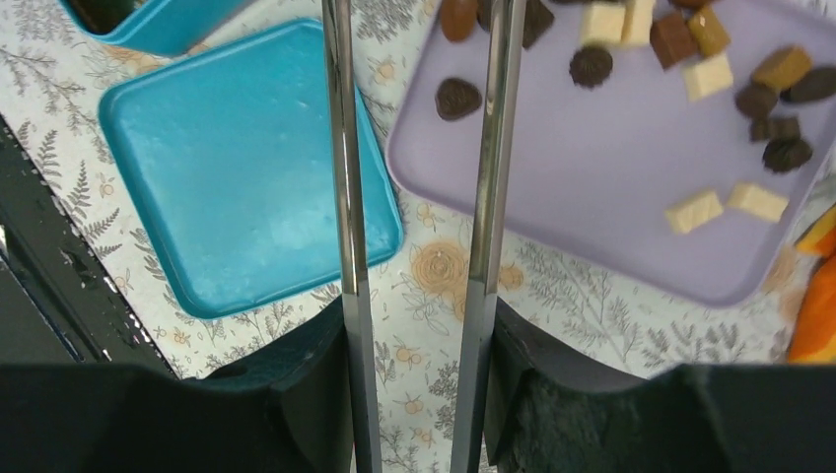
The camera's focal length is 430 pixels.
(1) Please estimate the fingertips' distance from the purple tray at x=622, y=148. Roughly is fine.
Solution: about 10 inches
(2) How far should you strafe to line up with the chocolate at x=456, y=96? Roughly is fine.
Solution: right: 1 inch
